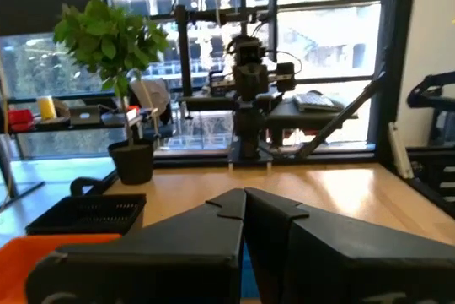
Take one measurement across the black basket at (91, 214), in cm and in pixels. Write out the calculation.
Actual span ≈ 16.2 cm
Edge pixels: (41, 215), (140, 214)
Apparent span = sqrt((140 - 41)^2 + (215 - 214)^2) = 99 px
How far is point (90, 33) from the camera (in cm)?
52.8
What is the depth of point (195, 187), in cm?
69.2
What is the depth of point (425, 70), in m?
2.441
